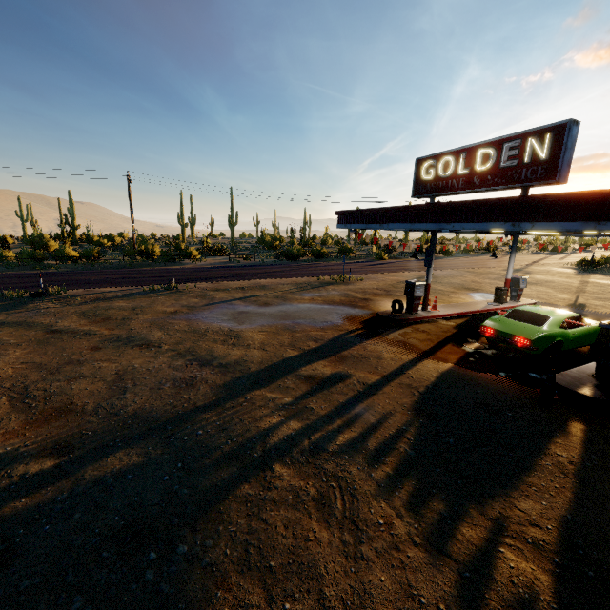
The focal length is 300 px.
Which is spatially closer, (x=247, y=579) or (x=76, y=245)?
(x=247, y=579)

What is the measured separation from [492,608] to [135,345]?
10.6 m

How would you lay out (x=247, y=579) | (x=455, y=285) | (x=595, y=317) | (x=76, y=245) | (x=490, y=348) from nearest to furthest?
(x=247, y=579) → (x=490, y=348) → (x=595, y=317) → (x=455, y=285) → (x=76, y=245)

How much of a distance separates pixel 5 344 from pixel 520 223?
15.7 meters

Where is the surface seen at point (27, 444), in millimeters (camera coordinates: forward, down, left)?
(5652, 2588, 5149)

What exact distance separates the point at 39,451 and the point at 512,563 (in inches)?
296

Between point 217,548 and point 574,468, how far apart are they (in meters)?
5.95

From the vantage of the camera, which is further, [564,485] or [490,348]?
[490,348]

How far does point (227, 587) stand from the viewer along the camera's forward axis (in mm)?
3490

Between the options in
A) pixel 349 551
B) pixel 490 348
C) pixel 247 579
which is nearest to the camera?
pixel 247 579

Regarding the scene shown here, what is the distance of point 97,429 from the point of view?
612cm

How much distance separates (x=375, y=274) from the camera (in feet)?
84.9

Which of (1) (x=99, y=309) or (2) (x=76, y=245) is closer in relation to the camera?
(1) (x=99, y=309)

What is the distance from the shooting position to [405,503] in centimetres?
457

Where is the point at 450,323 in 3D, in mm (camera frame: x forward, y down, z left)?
(13711, 836, -6534)

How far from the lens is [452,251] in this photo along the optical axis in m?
44.2

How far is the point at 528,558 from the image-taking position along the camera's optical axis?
3832mm

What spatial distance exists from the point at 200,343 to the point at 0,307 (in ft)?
36.3

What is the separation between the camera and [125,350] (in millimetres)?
9883

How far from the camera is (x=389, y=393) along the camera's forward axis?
7629mm

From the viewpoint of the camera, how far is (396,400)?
7.31m

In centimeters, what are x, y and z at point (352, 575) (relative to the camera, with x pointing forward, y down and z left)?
(361, 320, -56)

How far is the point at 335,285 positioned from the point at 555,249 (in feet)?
194
